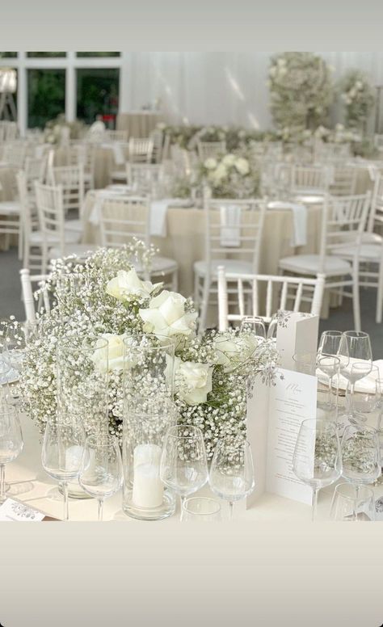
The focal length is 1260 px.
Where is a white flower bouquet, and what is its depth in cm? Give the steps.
Position in the image: (144, 320)
Edges: (44, 313), (272, 380)
Apparent size = √((272 − 44)² + (380 − 313)²) = 238 px
Physical size ≈ 47.0 cm
Depth = focal length × physical size ÷ apparent size = 1260 × 47.0 ÷ 238 = 248.8 cm
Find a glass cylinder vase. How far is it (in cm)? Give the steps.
Position in the image: (146, 427)
Edges: (145, 519), (149, 336)
Apparent size = √((149 − 145)² + (519 − 336)²) = 183 px
Physical size ≈ 32.6 cm
Depth = focal length × physical size ÷ apparent size = 1260 × 32.6 ÷ 183 = 224.5 cm
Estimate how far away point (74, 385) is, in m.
2.294
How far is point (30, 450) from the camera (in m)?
2.646
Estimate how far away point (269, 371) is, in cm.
238.9
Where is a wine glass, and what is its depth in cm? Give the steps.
Position in the image: (63, 453)
Edges: (62, 420), (64, 519)
Apparent size = √((64 − 62)² + (519 − 420)²) = 99 px
Physical size ≈ 18.0 cm
Depth = focal length × physical size ÷ apparent size = 1260 × 18.0 ÷ 99 = 229.1 cm
